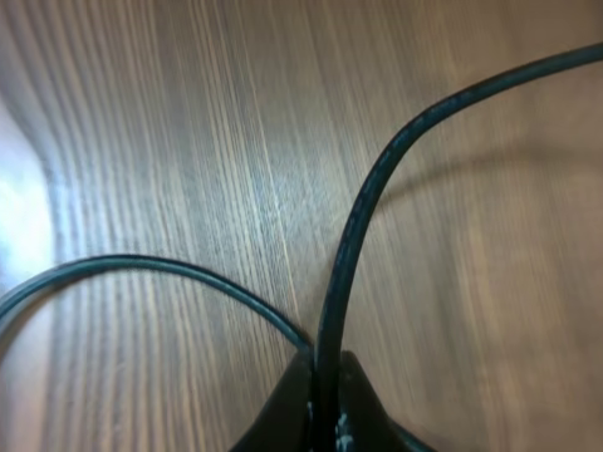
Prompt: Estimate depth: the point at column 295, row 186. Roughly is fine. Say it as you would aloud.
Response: Eighteen centimetres.

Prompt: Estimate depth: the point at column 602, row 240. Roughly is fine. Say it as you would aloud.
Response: Eighteen centimetres.

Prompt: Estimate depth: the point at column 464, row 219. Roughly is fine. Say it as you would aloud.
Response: Eighteen centimetres.

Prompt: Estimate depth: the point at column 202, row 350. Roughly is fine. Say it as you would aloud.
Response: Seventeen centimetres.

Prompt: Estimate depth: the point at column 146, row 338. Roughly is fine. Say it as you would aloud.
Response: Seventeen centimetres.

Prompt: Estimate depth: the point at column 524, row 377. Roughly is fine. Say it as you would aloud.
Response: Seventeen centimetres.

